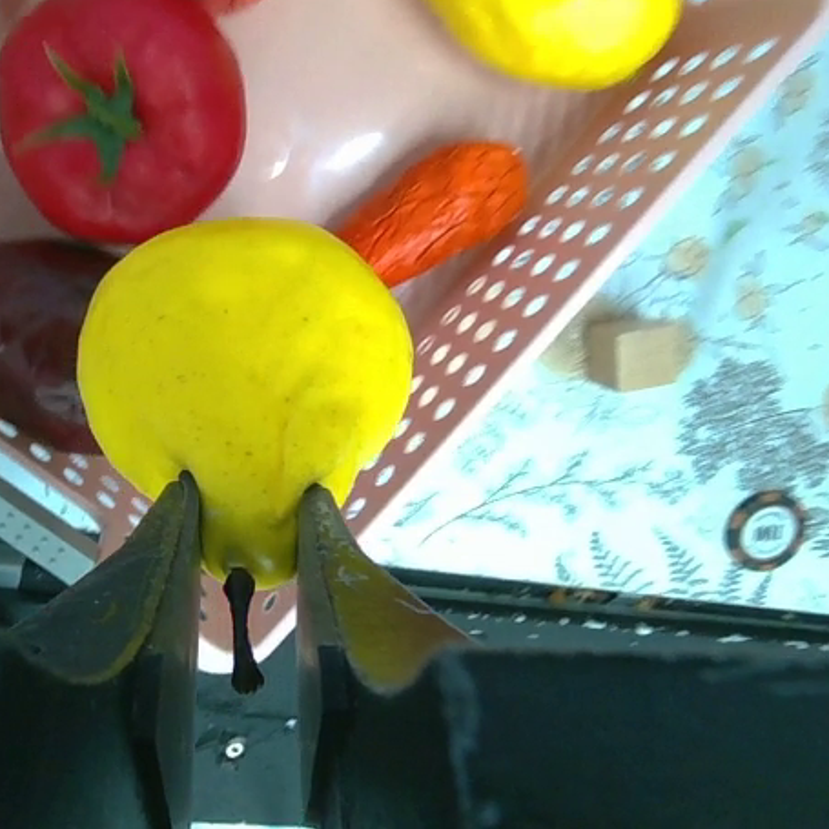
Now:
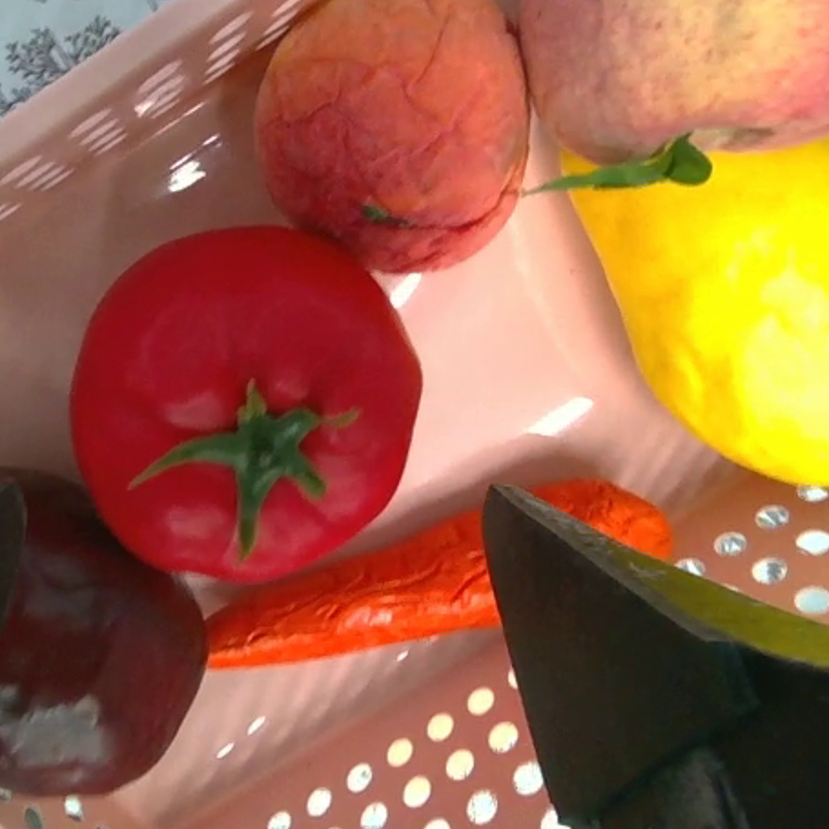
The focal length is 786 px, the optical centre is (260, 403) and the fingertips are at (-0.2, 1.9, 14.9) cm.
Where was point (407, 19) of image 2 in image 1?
out of view
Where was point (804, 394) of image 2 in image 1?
[564, 3]
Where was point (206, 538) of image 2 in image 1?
[91, 197]
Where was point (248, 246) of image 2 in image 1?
out of view
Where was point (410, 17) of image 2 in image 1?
out of view
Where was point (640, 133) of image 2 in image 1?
out of view
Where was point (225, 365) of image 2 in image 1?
[66, 66]
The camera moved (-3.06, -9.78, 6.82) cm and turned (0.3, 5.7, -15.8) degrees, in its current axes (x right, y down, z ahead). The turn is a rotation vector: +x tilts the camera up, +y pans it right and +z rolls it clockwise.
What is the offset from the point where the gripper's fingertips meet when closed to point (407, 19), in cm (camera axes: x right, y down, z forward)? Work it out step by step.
Match in image 1: out of view, so can't triangulate
Estimated depth ≈ 15.1 cm
Right of the camera = (x − centre x) × depth / focal length = (407 − 260) × 15.1 / 786 = 2.8 cm
Down from the camera = (y − centre y) × depth / focal length = (19 − 403) × 15.1 / 786 = -7.4 cm
From the fingertips = (right, down, depth) − fingertips = (2.8, -7.4, 15.1) − (-0.2, 1.9, 14.9) = (3.0, -9.3, 0.2) cm
Would the fingertips close on that exact spot? no
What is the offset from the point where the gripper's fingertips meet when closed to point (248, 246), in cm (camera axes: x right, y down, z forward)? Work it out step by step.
Match in image 1: out of view, so can't triangulate
Estimated depth ≈ 15.8 cm
Right of the camera = (x − centre x) × depth / focal length = (248 − 260) × 15.8 / 786 = -0.2 cm
Down from the camera = (y − centre y) × depth / focal length = (246 − 403) × 15.8 / 786 = -3.2 cm
From the fingertips = (right, down, depth) − fingertips = (-0.2, -3.2, 15.8) − (-0.2, 1.9, 14.9) = (0.0, -5.1, 0.9) cm
Would the fingertips close on that exact spot? no
